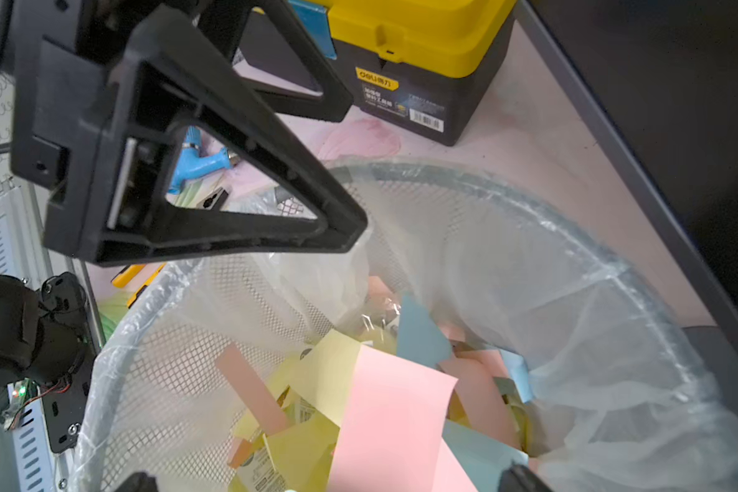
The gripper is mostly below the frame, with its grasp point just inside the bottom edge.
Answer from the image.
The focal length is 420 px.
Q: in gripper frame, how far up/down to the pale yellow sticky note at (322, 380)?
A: Down by 109 mm
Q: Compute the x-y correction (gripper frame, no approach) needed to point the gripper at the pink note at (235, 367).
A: Left by 54 mm and down by 82 mm
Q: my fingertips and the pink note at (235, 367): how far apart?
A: Approximately 165 mm
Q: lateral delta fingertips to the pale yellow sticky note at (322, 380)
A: Left by 2 mm
